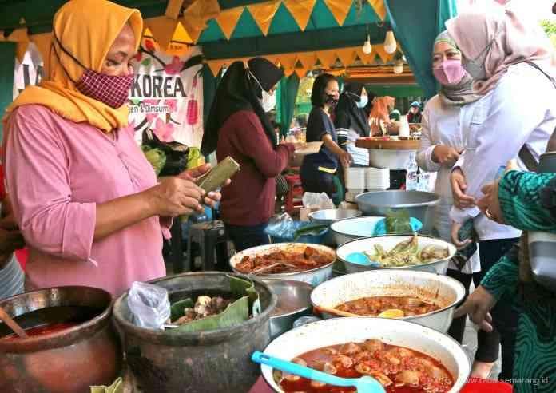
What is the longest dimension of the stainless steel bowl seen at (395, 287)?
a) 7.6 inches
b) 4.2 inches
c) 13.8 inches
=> c) 13.8 inches
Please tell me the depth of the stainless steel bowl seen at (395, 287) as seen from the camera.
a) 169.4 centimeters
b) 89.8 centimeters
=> a) 169.4 centimeters
